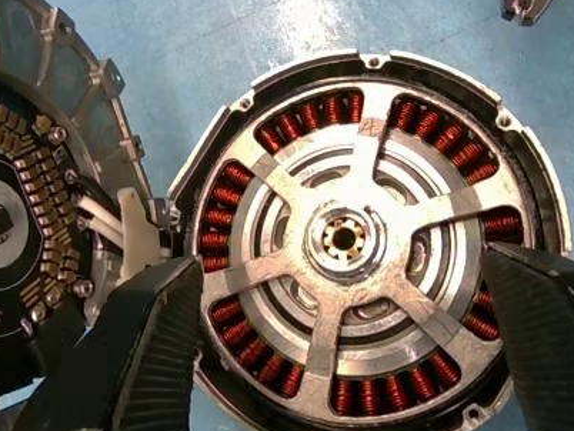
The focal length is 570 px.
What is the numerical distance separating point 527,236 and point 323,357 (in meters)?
0.052

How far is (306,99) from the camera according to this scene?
0.142 meters

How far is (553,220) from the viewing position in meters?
0.119

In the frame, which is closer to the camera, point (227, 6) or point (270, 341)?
point (270, 341)

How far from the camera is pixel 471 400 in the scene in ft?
0.392

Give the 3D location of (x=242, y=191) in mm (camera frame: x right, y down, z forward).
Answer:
(-12, -6, 148)

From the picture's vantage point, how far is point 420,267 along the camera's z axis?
12.8 centimetres

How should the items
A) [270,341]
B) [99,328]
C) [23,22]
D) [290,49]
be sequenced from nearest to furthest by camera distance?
[99,328] < [23,22] < [270,341] < [290,49]

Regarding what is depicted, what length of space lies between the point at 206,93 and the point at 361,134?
0.071m

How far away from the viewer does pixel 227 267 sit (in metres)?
0.141

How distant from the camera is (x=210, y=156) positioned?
0.480ft

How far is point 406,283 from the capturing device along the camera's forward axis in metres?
0.125

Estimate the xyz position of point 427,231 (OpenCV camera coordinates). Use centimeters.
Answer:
(3.2, 0.4, 12.9)

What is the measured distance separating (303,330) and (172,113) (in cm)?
9.2

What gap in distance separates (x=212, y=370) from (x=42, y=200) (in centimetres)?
5.6

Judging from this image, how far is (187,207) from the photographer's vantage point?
14.8cm

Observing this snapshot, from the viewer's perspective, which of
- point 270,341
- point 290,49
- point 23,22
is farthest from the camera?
point 290,49

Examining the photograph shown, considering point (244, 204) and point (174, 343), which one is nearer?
point (174, 343)

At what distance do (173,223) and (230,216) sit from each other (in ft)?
0.048

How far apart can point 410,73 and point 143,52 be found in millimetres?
103

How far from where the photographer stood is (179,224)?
146 millimetres

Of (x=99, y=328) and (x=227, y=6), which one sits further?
(x=227, y=6)

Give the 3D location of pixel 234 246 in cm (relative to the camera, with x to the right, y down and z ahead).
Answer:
(-1.3, 0.8, 14.3)
